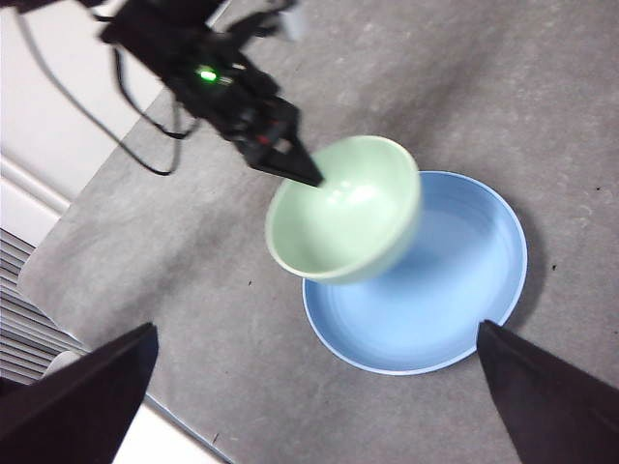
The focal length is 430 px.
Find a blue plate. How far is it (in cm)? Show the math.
Pixel: (407, 321)
Edge pixels: (342, 358), (508, 205)
Apparent span = √((508 - 342)² + (358 - 205)²) = 226 px
Real span ≈ 18.7 cm
Distance = focal length × real span / apparent span = 430 × 18.7 / 226 = 35.6 cm
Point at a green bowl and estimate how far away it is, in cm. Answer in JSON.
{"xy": [342, 231], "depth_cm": 40.6}
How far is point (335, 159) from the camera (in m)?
0.40
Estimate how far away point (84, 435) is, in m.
0.09
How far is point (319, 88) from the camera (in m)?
0.62
